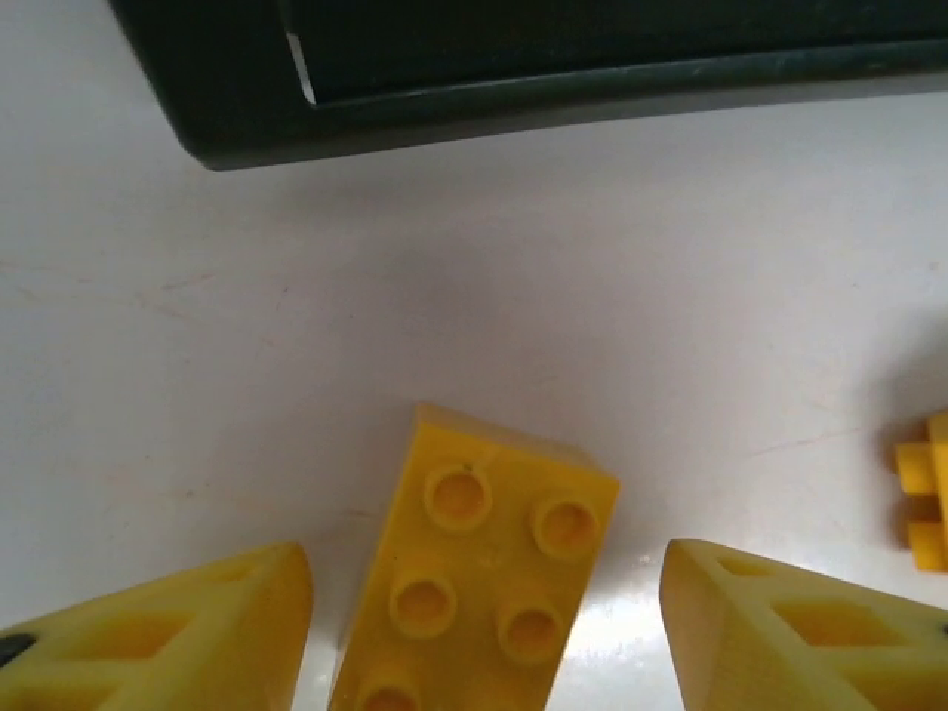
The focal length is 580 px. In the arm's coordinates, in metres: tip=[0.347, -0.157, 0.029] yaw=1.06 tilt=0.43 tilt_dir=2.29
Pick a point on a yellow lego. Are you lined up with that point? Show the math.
Yellow lego: at (474, 571)
Going straight down, the gripper lands at: (484, 571)
Error right in the image ≈ -0.002 m
Error up in the image ≈ 0.004 m
Image right, in the arm's axes = (cos(yaw), sin(yaw)) = (cos(1.06), sin(1.06)) = (0.489, 0.872)
Image up, in the arm's axes = (-sin(yaw), cos(yaw)) = (-0.872, 0.489)
Move = error right × image right + error up × image up = -0.002 × (0.489, 0.872) + 0.004 × (-0.872, 0.489) = (-0.004, 0.000) m
Goal = tip + move = (0.347, -0.157) + (-0.004, 0.000) = (0.343, -0.157) m
Length of the move = √((-0.004)² + 0.000²) = 0.004 m
Lined up (within 0.02 m)? 0.004 < 0.02, so yes
